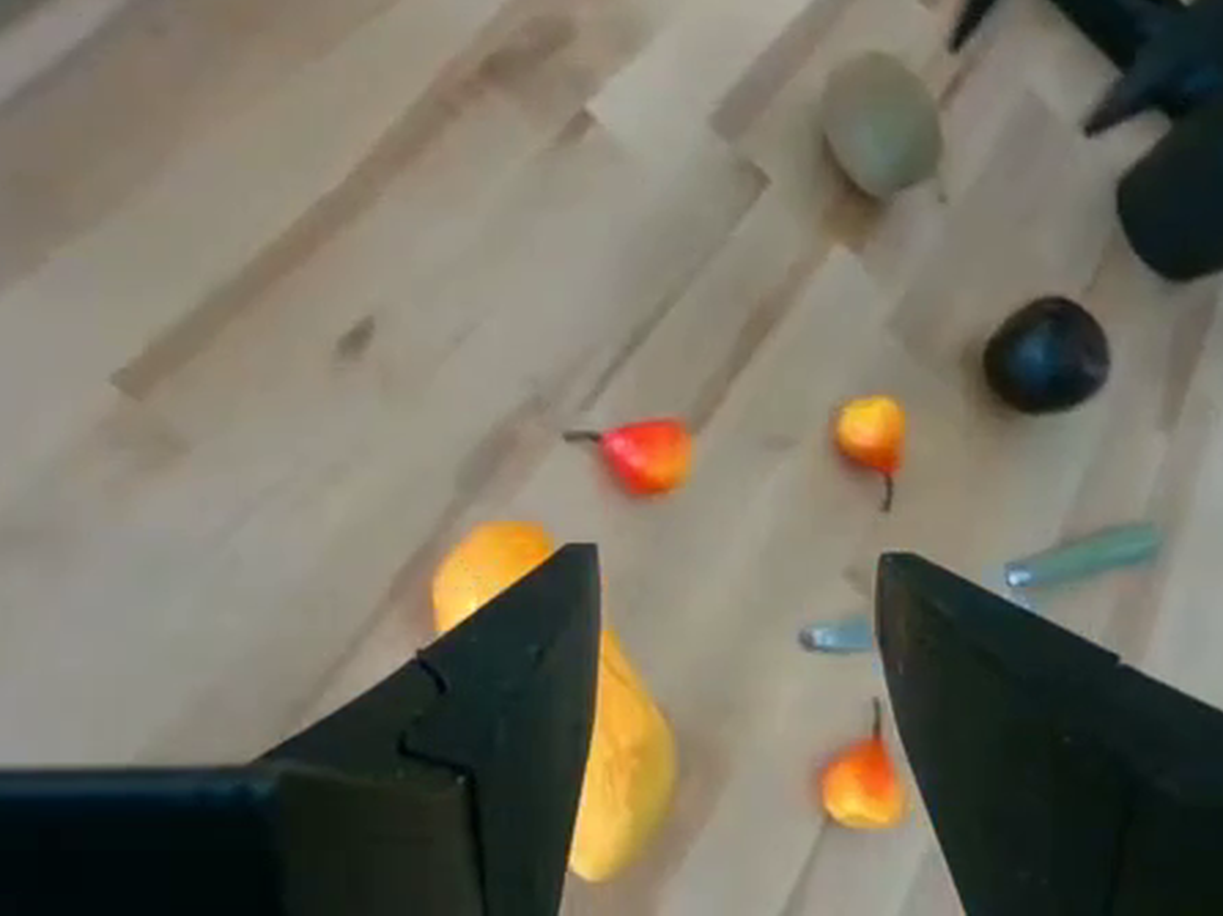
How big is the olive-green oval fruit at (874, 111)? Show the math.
Physical span ≈ 7.7 cm
Edge pixels: (849, 61), (912, 186)
Span in pixels = √((912 − 849)² + (186 − 61)²) = 140 px
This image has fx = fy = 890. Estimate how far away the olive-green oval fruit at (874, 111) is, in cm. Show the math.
Distance = focal length × physical span / span in pixels = 890 × 7.7 / 140 = 49.0 cm
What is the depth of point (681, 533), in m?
0.36
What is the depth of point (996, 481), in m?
0.43
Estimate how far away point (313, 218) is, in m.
0.34
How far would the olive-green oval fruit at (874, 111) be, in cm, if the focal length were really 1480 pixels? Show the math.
Distance = focal length × physical span / span in pixels = 1480 × 7.7 / 140 = 81.4 cm
